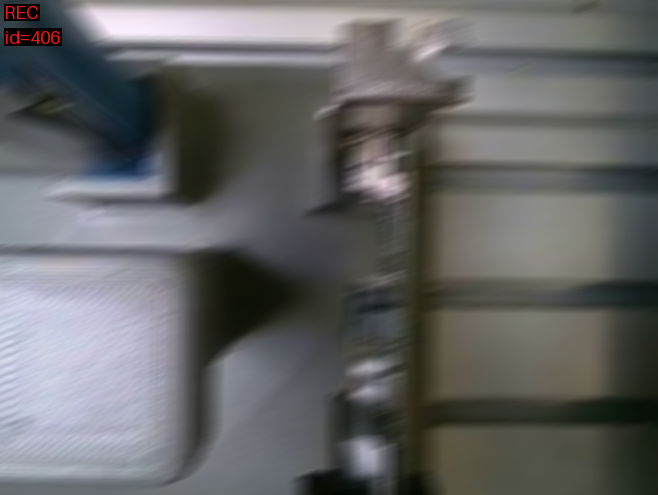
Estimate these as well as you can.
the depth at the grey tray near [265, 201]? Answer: 0.219m
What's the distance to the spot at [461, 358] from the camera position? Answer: 0.224m
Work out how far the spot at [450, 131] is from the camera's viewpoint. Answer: 0.226m
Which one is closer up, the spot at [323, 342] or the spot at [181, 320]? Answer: the spot at [181, 320]
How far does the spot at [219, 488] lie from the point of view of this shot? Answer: 0.217m
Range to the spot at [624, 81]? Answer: 0.227m
